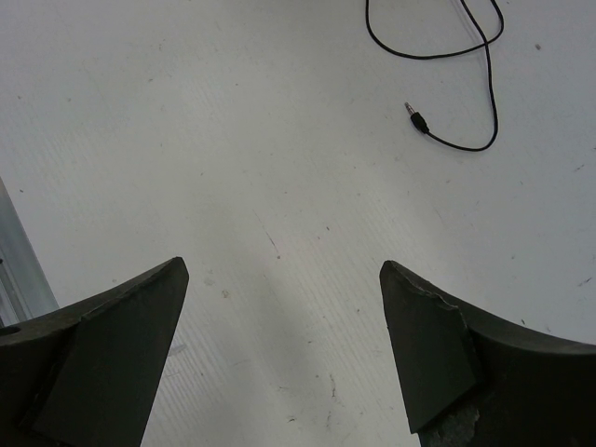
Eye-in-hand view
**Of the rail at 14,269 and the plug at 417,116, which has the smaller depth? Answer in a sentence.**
The rail is closest.

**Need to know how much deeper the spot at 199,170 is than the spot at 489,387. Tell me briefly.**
Estimated 0.219 meters.

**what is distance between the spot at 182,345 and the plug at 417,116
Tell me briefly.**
approx 0.264 meters

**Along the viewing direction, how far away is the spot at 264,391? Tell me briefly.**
Looks like 0.256 meters.

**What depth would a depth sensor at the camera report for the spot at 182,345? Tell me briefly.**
0.257 meters.

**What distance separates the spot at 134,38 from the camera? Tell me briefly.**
Around 0.312 meters.

